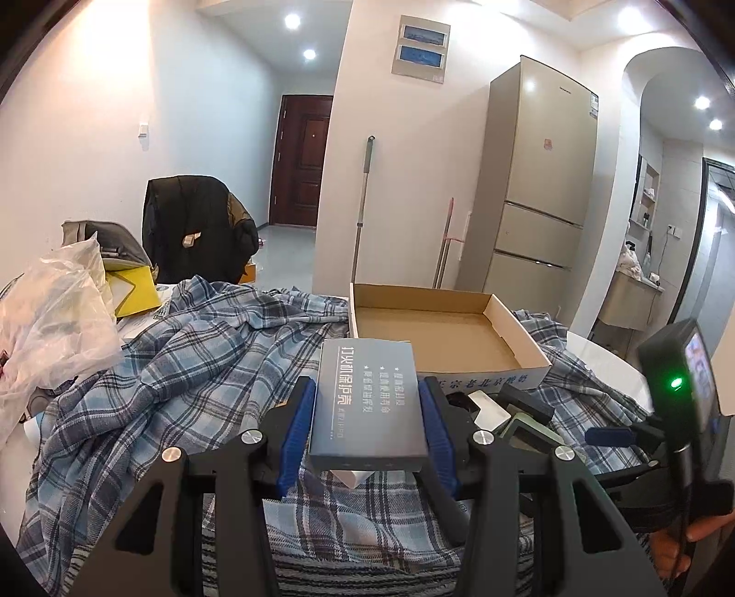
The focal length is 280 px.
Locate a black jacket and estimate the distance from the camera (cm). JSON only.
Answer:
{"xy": [195, 230], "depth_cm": 118.5}

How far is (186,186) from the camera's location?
43.16 inches

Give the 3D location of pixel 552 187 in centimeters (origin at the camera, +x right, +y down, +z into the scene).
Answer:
(91.9, -61.2, 108.3)

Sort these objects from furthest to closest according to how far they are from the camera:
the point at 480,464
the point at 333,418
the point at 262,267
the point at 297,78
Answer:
the point at 297,78 > the point at 262,267 > the point at 333,418 > the point at 480,464

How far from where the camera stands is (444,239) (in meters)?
1.493

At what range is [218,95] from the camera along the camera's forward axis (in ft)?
5.965

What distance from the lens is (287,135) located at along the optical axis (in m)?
3.600

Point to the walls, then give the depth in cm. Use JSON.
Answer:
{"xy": [207, 115], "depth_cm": 178.8}

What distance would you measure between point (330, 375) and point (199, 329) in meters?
0.245

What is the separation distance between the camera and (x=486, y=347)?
0.383 meters

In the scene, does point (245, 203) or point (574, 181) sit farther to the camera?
point (245, 203)

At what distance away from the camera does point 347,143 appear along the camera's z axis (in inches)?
57.95

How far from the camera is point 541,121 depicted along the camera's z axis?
937 millimetres

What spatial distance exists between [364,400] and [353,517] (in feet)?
0.368

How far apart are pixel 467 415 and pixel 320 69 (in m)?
4.507

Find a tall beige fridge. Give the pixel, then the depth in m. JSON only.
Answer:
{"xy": [538, 184], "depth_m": 1.089}

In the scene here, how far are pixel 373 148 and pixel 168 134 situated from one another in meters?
1.558

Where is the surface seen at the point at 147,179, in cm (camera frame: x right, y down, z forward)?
(-152.3, -90.4, 135.2)

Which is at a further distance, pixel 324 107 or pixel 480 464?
pixel 324 107

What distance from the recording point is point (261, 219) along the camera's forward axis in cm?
385.3

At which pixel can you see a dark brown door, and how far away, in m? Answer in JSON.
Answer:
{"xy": [301, 158], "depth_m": 3.756}
